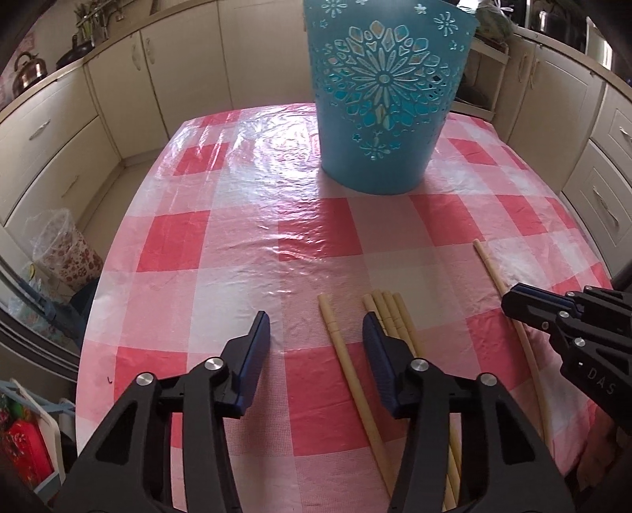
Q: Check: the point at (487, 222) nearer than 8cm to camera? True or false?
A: false
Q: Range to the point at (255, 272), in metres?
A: ~0.148m
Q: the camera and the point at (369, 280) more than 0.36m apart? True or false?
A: false
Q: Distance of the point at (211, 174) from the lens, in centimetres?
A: ~20.9cm
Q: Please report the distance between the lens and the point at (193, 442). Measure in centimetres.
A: ~4.2cm
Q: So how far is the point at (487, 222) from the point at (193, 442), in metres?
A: ~0.242m
